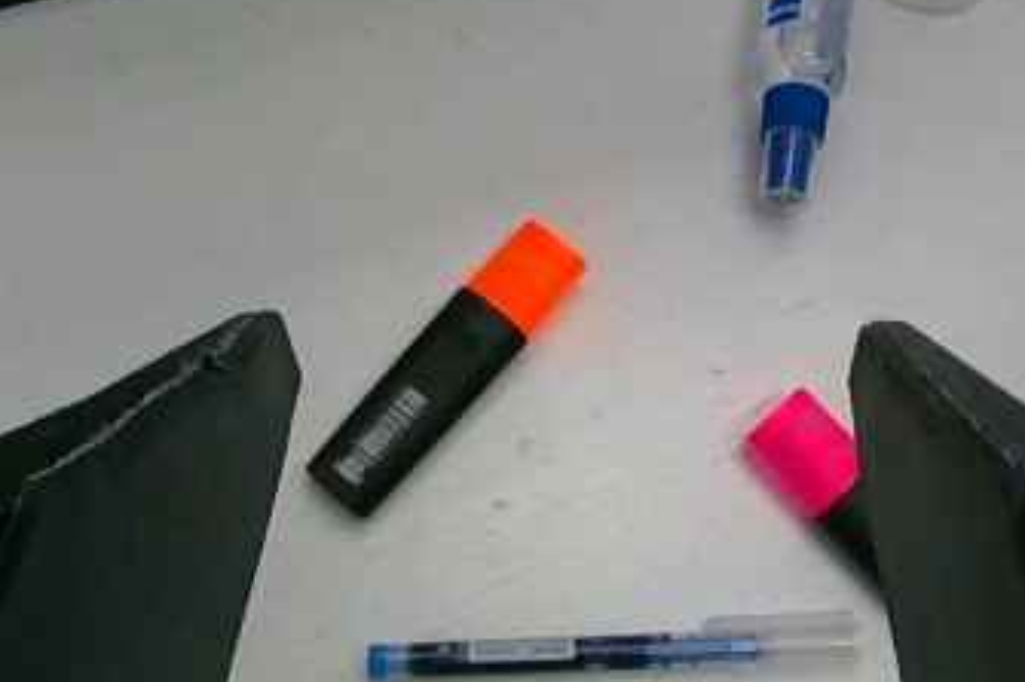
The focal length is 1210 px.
If the orange highlighter at pixel column 506, row 304 is pushed straight away from the pink highlighter at pixel column 806, row 451, which way does the orange highlighter at pixel column 506, row 304 slide in the image, right or left?
Left.

After a pan to centre the pink highlighter at pixel column 806, row 451 that goes twice as far as needed, on which side of centre does the pink highlighter at pixel column 806, row 451 end up, left or right?
Left.

